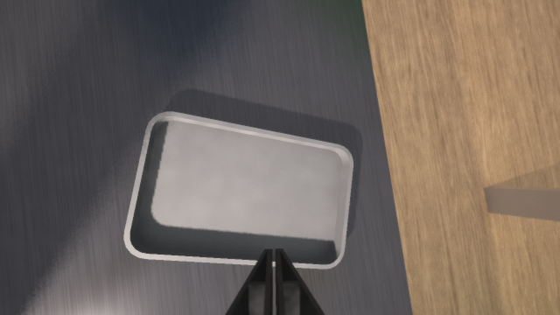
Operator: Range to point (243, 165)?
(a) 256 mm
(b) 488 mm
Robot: a
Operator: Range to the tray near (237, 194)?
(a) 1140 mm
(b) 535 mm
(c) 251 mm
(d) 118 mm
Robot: c
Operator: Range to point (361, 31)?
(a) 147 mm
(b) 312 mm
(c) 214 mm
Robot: b
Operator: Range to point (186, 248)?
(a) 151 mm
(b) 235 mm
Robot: b
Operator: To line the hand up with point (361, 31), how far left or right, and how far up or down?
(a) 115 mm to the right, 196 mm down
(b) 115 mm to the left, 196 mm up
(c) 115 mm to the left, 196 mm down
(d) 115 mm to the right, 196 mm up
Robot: d
